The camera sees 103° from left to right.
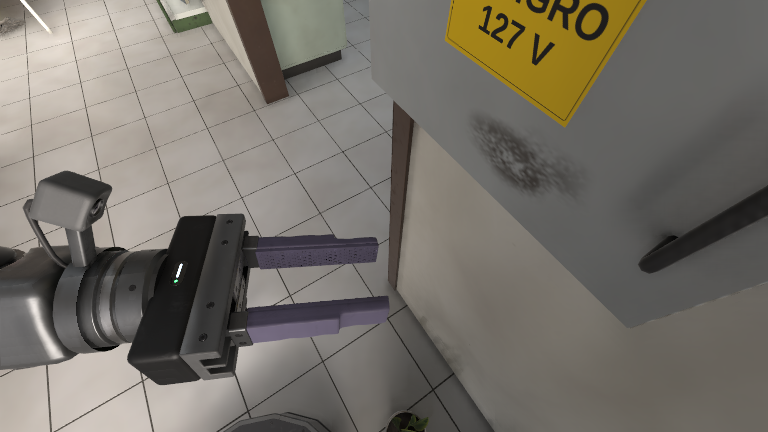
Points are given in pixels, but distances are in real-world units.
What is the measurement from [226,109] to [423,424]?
227.1 centimetres

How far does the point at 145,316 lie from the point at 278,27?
2.42 m

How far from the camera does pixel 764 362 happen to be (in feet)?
0.97

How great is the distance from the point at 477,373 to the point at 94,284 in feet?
3.65

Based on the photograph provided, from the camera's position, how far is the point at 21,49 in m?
2.63

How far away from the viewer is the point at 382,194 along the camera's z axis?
71.79 inches

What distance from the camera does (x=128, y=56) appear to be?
2575 millimetres

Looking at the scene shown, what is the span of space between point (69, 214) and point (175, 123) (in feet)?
8.01

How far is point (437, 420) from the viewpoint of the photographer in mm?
1234

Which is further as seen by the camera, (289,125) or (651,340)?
(289,125)

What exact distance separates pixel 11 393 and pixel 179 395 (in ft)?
2.29

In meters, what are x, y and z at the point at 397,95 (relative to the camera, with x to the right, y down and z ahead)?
(0.018, -0.160, 0.411)

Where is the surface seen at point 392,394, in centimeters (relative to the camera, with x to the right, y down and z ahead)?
(3.5, 73.8, 128.1)

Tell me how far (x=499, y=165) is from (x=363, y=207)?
58.55 inches

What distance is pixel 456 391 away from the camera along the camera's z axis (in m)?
1.29

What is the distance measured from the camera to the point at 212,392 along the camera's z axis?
1285 mm

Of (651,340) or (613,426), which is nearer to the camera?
(651,340)

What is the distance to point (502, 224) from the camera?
0.54 metres

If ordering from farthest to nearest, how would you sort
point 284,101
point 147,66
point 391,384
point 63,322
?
point 147,66 > point 284,101 > point 391,384 > point 63,322

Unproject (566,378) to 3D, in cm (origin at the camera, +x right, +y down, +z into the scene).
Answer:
(35.3, 31.4, 60.0)

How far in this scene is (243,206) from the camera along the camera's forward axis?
1.78m

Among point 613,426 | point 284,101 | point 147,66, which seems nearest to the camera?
point 613,426

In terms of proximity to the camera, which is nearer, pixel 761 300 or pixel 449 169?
pixel 761 300
